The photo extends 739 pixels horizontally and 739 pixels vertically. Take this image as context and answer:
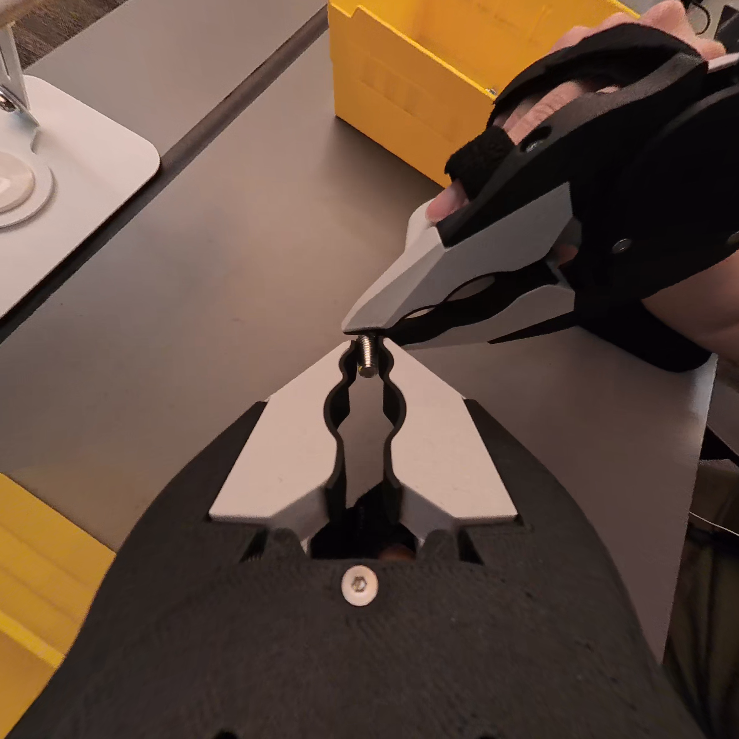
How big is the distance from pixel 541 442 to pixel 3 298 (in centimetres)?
45.9

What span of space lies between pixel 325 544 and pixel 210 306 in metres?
0.217

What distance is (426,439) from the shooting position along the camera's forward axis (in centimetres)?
8.2

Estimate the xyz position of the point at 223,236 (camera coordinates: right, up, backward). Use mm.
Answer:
(-135, 123, -287)

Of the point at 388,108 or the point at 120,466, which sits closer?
the point at 120,466

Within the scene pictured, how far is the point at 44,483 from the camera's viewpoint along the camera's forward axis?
0.713 ft

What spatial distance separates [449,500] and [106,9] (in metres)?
2.423

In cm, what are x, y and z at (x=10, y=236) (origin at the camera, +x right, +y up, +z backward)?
(-29.3, 10.9, -25.3)

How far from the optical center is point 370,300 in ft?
0.455

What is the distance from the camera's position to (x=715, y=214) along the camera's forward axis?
4.09 inches

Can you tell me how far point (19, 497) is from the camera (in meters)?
0.200

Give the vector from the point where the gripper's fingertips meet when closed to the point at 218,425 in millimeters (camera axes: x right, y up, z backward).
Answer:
(-119, -58, -92)

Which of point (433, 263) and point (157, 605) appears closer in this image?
point (157, 605)

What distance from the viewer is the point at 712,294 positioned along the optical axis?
25.3cm

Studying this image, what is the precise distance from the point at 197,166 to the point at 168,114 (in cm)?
6.8

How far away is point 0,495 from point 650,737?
0.993 ft

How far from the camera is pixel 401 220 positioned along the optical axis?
0.324 metres

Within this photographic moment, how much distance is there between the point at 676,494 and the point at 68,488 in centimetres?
50.9

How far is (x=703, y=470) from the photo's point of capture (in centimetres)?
38.3

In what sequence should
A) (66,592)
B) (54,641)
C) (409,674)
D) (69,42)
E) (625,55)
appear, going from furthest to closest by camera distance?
(69,42) → (66,592) → (54,641) → (625,55) → (409,674)

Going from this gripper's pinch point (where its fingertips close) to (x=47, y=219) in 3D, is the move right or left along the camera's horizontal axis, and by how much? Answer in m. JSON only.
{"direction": "left", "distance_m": 0.270}

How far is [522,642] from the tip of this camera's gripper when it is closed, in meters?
0.123

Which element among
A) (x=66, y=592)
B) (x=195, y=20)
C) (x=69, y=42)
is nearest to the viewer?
(x=66, y=592)

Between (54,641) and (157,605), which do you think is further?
(54,641)

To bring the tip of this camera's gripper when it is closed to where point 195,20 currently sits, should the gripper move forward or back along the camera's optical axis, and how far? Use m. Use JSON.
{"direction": "forward", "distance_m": 0.194}

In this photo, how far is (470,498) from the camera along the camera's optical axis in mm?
67

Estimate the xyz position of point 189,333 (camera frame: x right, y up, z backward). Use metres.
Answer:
(-0.151, 0.030, -0.259)
